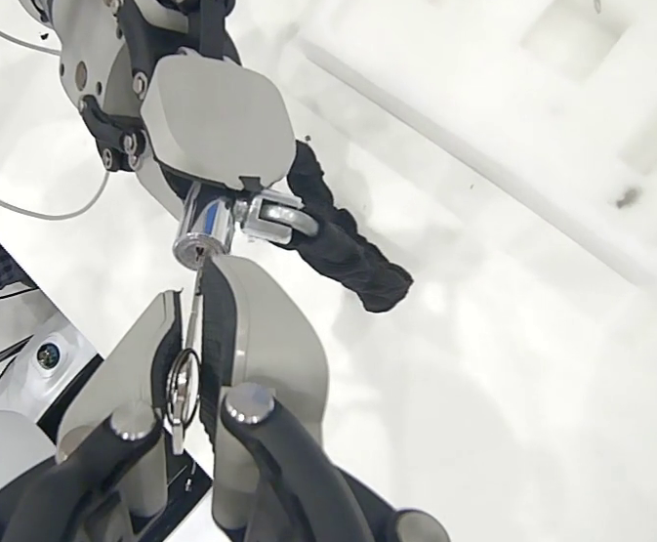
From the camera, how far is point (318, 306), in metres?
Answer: 0.414
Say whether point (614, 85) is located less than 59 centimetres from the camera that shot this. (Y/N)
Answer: Y.
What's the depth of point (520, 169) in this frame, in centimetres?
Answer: 35.8
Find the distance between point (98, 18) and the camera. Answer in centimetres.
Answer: 17.4
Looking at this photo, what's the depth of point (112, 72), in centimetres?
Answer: 17.3
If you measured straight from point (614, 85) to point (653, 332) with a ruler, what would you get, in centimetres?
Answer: 17.3
